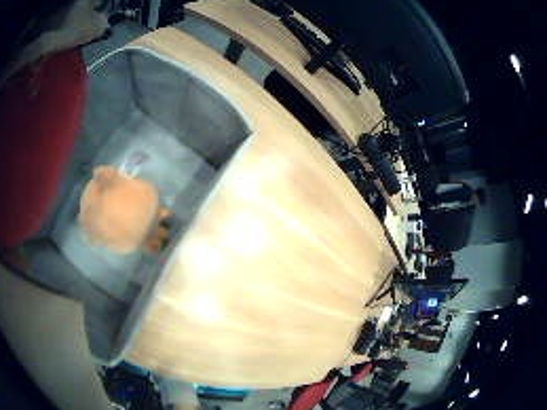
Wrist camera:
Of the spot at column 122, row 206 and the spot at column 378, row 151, the spot at column 378, row 151 is higher.
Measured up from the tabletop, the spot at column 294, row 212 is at 0 millimeters.
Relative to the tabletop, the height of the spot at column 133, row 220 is 65 millimeters.
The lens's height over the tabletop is 306 millimeters.
